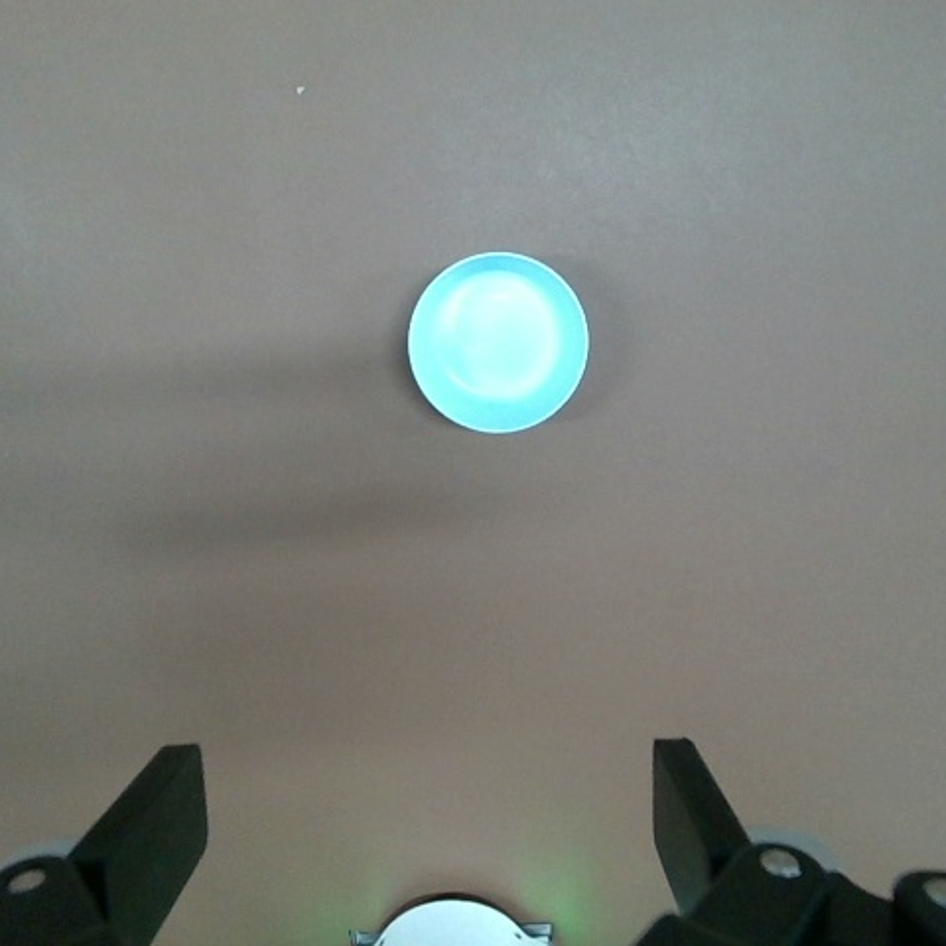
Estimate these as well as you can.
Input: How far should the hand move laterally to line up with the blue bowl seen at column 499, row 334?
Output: 29mm right or so.
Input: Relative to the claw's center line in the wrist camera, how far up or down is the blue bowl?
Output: Looks like 116mm up.
